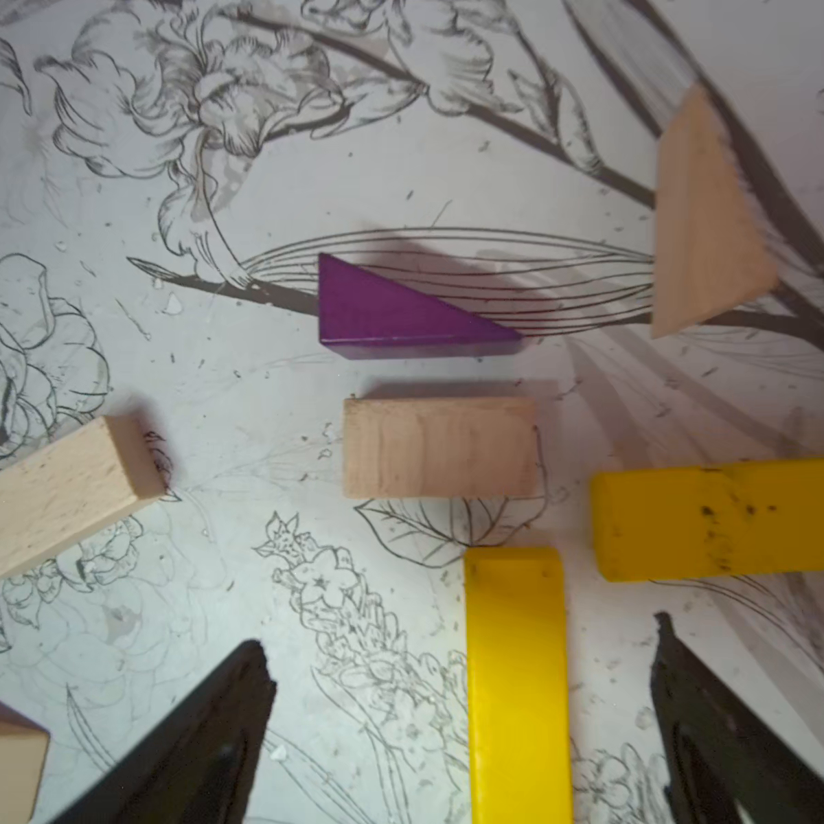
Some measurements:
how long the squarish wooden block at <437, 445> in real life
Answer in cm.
6.2 cm.

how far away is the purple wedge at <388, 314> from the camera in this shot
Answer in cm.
13.2 cm.

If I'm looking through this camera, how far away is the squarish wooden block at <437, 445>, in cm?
14.4 cm.

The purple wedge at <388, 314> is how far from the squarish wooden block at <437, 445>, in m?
0.040 m.

